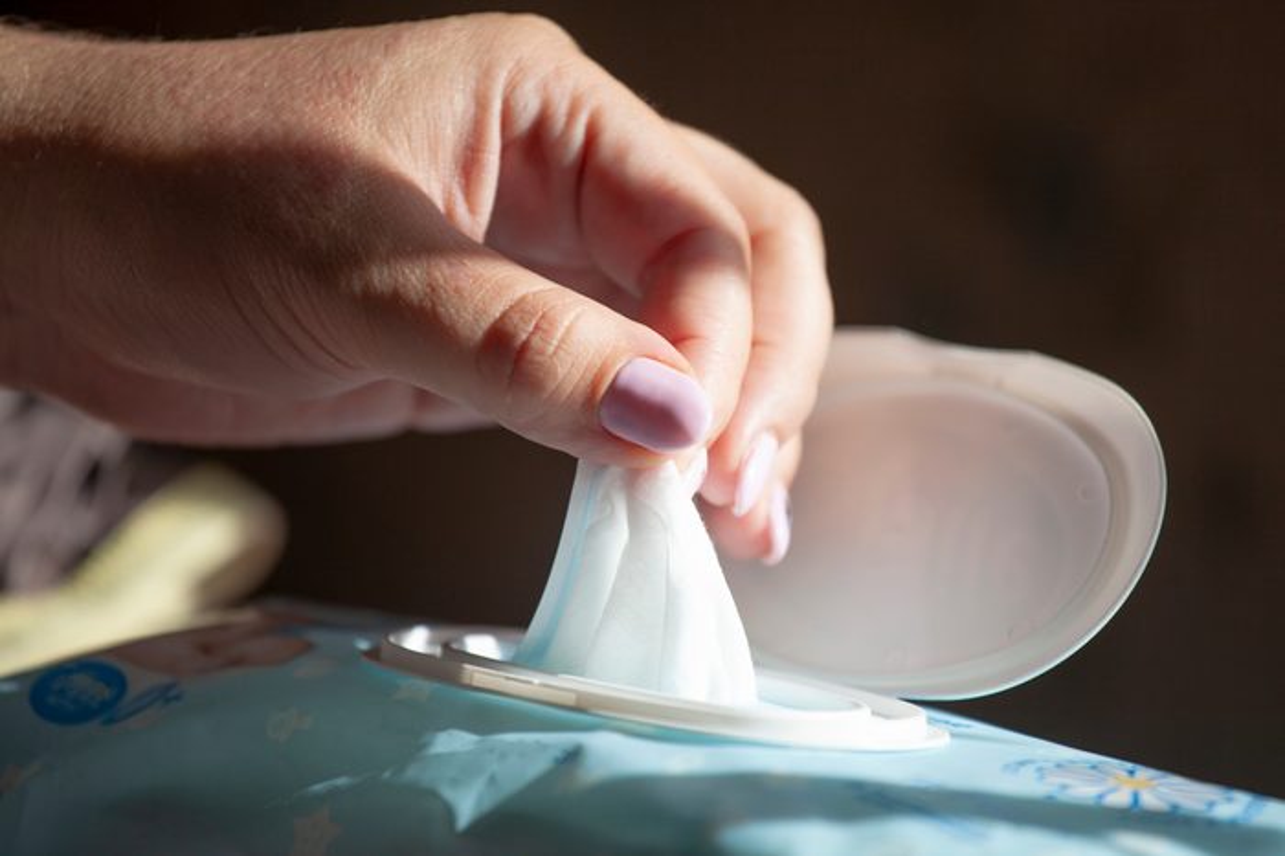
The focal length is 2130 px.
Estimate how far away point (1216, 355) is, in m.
0.430
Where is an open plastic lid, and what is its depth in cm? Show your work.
Location: (955, 518)
Edges: (749, 636), (1142, 412)
Size in the image = sqrt((1142 - 749)^2 + (636 - 412)^2) = 452 px
True size: about 7.2 cm
Depth = focal length * true size / size in the image = 2130 * 7.2 / 452 = 33.9 cm
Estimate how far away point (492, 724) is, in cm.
28.1
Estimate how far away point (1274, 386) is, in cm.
42.2
